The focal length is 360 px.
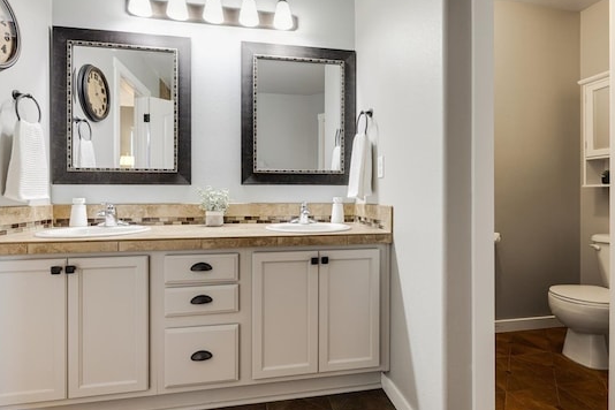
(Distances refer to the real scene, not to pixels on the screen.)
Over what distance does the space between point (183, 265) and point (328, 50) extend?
1600 millimetres

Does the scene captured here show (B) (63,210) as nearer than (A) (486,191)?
No

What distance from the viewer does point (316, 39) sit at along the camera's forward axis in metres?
2.28

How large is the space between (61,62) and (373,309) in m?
2.19

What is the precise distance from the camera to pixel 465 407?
4.48ft

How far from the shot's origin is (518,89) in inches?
99.6

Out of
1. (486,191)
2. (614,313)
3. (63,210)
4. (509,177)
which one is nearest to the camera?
(486,191)

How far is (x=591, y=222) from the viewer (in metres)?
2.59

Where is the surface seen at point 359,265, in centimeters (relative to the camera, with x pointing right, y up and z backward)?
(26, -30, -180)

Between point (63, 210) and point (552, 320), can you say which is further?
point (552, 320)

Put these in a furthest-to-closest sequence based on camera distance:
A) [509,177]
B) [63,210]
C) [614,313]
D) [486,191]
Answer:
1. [509,177]
2. [63,210]
3. [614,313]
4. [486,191]

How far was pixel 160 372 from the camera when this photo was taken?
1.65m

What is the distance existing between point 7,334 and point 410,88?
1.99 m

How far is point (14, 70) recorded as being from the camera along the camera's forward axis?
173 cm

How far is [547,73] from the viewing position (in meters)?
2.57

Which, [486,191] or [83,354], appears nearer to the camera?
[486,191]

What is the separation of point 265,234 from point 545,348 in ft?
6.62

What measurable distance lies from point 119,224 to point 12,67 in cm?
91

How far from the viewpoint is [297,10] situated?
7.42 ft

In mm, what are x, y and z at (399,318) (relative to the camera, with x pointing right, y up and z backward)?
(444, -547, -1745)

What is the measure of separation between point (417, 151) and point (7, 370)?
1.94 m

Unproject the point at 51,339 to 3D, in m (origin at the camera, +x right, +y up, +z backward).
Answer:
(-1.08, -0.56, -1.54)

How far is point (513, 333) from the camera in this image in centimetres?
258
